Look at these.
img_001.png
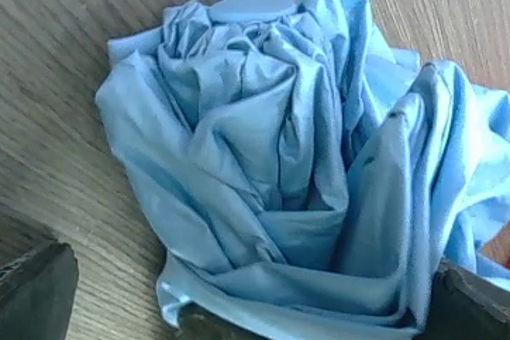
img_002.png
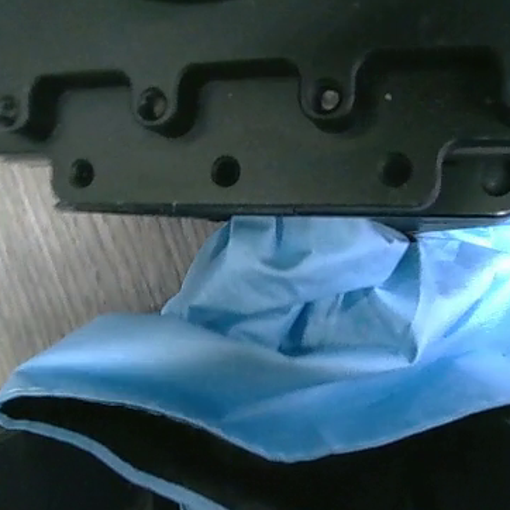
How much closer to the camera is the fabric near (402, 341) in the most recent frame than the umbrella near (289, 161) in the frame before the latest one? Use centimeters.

2.4

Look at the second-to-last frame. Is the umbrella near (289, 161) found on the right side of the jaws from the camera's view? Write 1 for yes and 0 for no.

1

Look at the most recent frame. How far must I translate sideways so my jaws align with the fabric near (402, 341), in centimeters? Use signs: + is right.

+2.4

